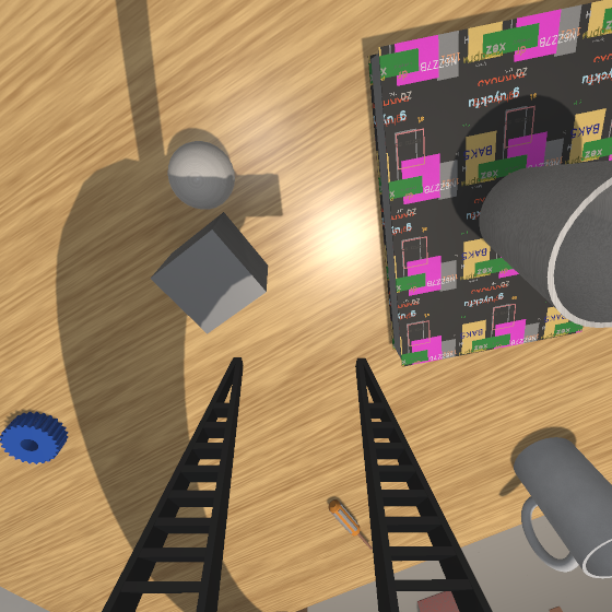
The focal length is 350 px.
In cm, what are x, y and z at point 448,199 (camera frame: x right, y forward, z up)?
(9.3, 23.2, 7.0)

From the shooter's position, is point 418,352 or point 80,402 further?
point 80,402

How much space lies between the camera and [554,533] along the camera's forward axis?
1579 mm

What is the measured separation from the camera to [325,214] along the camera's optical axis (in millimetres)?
256

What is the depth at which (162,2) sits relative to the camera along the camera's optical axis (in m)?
0.198

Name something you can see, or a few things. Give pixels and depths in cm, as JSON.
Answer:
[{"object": "cup", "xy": [540, 225], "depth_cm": 17.1}, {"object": "screwdriver", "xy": [345, 519], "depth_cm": 39.3}, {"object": "gear", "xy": [34, 437], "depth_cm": 30.7}, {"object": "mug", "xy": [567, 505], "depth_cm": 32.7}, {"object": "block", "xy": [213, 274], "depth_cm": 21.8}, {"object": "book", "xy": [461, 150], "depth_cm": 21.9}]

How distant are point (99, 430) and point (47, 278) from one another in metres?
0.151

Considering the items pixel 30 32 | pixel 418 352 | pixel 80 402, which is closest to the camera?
pixel 30 32

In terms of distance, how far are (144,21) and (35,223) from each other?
0.485 ft

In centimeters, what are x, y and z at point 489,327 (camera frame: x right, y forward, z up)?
(14.4, 27.9, -1.7)

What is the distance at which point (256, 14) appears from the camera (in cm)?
20.3

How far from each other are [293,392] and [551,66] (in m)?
0.292

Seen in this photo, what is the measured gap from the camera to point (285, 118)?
0.227 m

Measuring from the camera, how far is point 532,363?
332mm

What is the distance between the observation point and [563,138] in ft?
0.723

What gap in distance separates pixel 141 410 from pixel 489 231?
1.040 ft

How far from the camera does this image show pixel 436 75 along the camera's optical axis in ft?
0.658

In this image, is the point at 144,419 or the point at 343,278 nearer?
the point at 343,278
